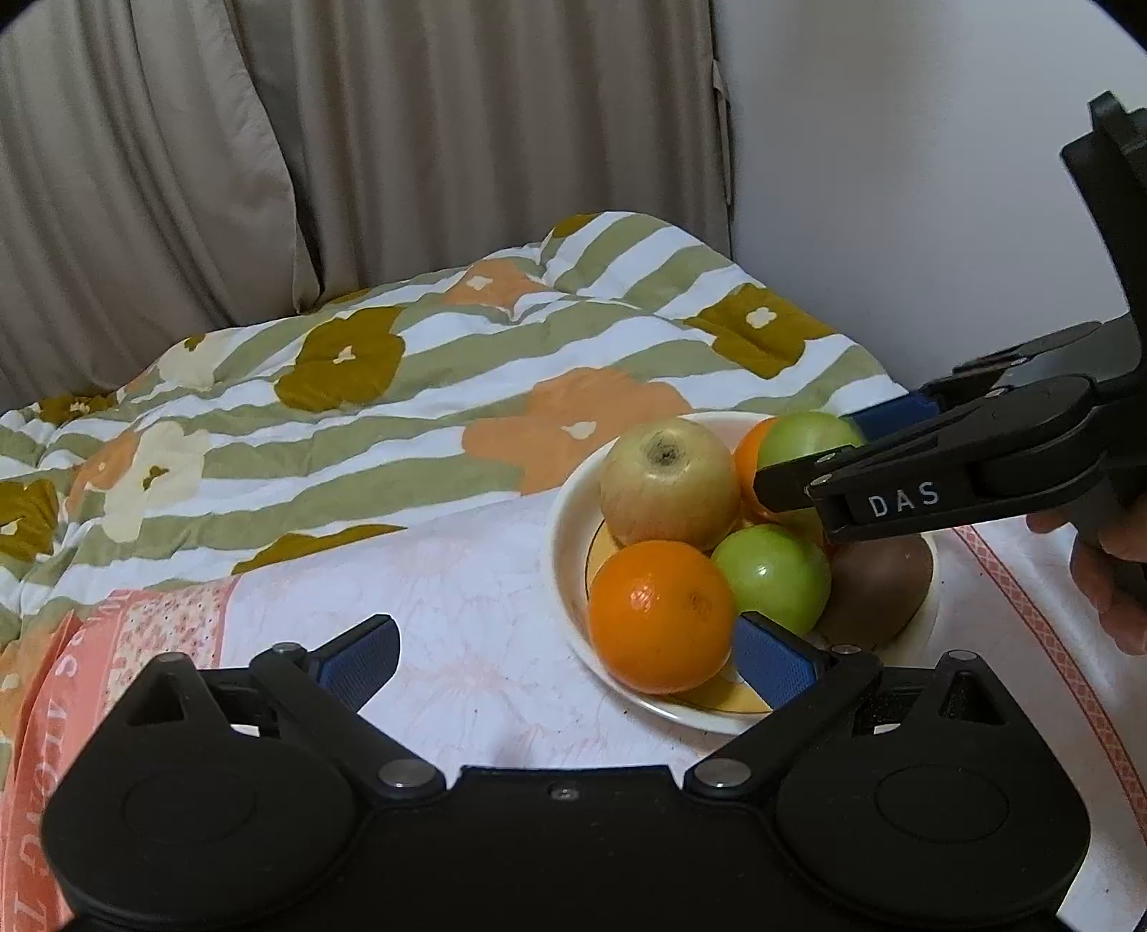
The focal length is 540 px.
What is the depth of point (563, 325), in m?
0.787
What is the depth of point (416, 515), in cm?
58.9
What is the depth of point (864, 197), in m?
0.772
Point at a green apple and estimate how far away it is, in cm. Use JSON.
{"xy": [775, 578], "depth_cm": 20.9}
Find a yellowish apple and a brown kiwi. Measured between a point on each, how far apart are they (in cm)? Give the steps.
Yellowish apple: at (667, 482), depth ≈ 24.6 cm
Brown kiwi: at (882, 585), depth ≈ 20.5 cm
Offset across the image ≈ 10.3 cm
Depth offset = 24.6 − 20.5 = 4.1 cm
Straight-line distance = √(offset across the image² + depth offset²) = √(10.3² + 4.1²) = 11.1 cm
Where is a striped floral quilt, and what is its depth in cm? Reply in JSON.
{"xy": [431, 373], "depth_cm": 76.8}
